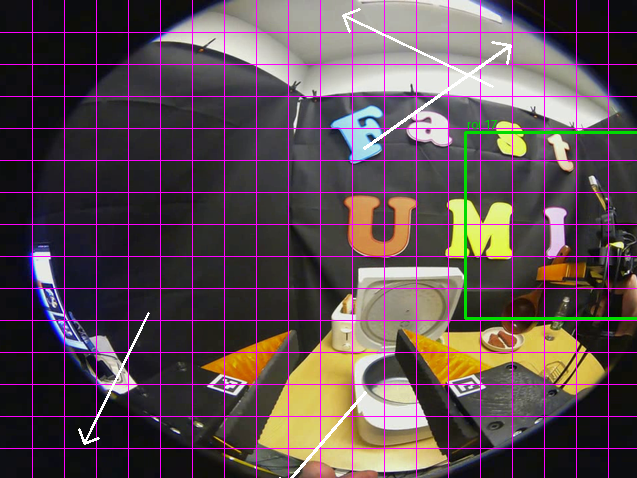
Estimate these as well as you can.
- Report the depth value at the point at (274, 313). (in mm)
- 862 millimetres
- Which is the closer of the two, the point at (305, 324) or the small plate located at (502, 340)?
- the small plate located at (502, 340)
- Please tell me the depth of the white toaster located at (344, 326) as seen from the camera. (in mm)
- 601 millimetres
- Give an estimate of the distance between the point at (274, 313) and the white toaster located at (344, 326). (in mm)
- 383 millimetres
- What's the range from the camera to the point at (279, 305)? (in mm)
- 886 millimetres
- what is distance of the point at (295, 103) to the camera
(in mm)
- 895 millimetres
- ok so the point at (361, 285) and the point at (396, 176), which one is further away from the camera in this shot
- the point at (396, 176)
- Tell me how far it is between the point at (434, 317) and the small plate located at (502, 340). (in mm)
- 484 millimetres
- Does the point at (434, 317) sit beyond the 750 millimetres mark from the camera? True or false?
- false
